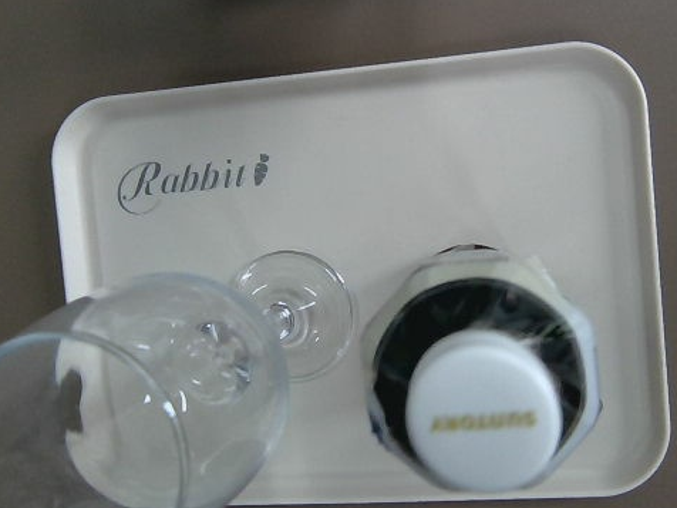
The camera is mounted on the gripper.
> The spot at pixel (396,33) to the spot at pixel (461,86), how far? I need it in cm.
4.5 centimeters
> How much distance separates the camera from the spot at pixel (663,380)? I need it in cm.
31.8 centimeters
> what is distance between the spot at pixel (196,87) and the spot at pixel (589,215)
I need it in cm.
22.0 centimeters
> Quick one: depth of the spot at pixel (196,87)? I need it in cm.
36.3 centimeters
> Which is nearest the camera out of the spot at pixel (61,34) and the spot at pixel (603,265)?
The spot at pixel (603,265)
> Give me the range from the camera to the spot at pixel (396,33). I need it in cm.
34.2 centimeters
